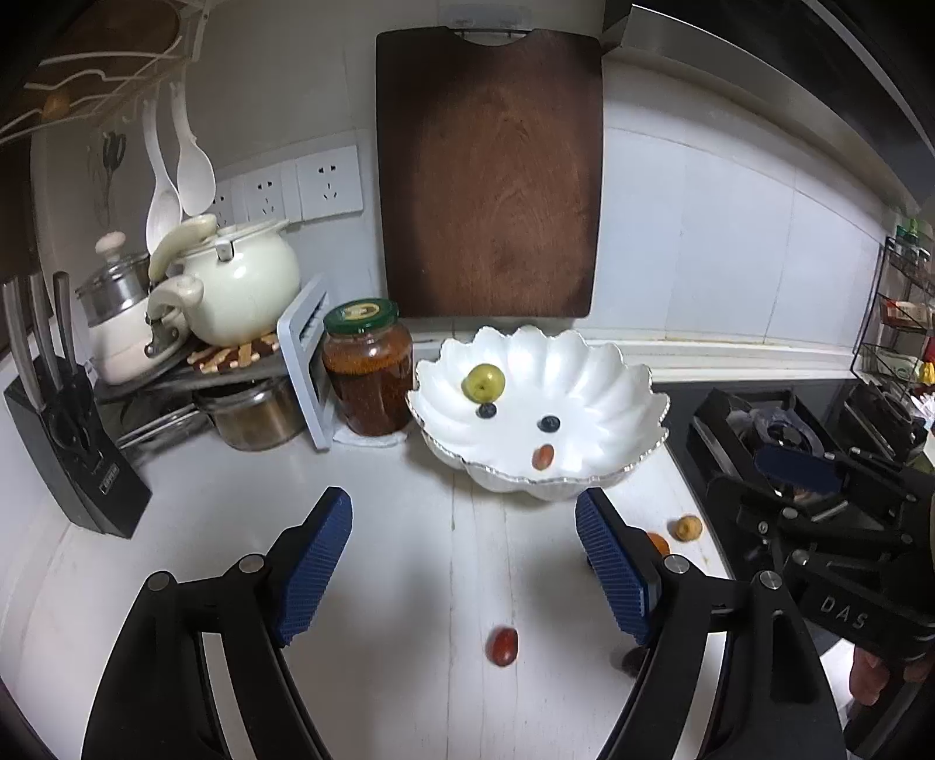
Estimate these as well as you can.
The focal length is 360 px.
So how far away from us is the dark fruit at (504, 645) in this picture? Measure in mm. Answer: Close to 210mm.
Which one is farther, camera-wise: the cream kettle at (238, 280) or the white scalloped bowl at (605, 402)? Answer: Farther: the white scalloped bowl
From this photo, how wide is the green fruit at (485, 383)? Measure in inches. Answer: Looks like 1.9in.
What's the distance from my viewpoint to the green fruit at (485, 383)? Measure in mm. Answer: That's 432mm.
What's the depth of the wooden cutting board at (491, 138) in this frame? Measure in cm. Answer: Roughly 33.0cm.
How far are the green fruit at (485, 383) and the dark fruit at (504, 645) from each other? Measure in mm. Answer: Around 293mm.
